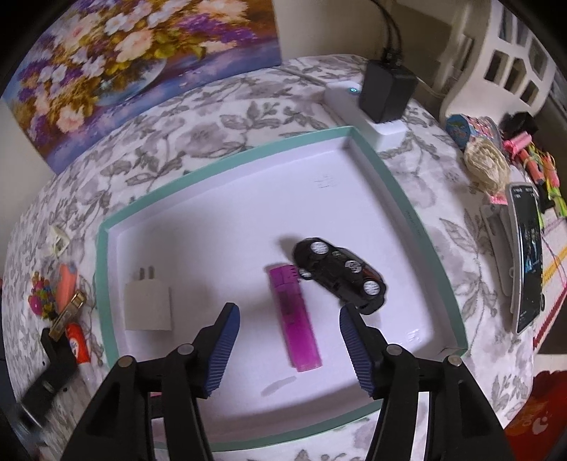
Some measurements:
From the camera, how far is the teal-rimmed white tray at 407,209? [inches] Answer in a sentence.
Relative to the camera, the teal-rimmed white tray at 407,209 sits at a depth of 6.4 inches.
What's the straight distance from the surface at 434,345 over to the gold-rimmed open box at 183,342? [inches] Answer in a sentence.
I can't see the gold-rimmed open box here.
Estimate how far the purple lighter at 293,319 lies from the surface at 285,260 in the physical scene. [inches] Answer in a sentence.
Taking depth into account, the surface at 285,260 and the purple lighter at 293,319 are 1.9 inches apart.
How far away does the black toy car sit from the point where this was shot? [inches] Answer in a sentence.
The depth of the black toy car is 5.5 inches.
